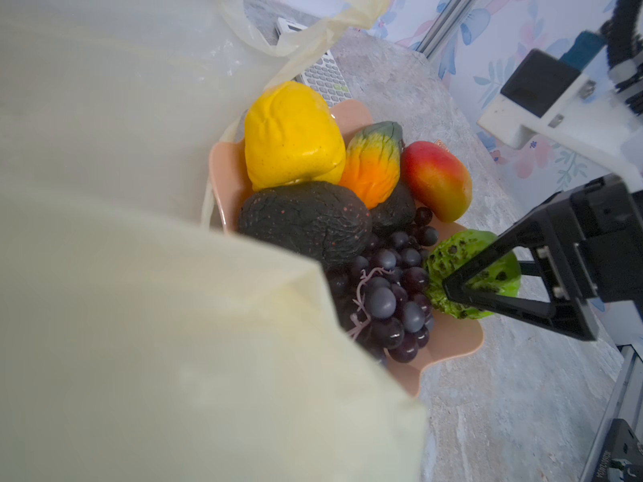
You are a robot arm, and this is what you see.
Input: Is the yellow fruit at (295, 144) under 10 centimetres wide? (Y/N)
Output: Y
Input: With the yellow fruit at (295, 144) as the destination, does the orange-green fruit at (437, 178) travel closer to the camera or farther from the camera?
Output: closer
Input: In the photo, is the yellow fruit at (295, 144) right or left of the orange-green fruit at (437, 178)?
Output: left
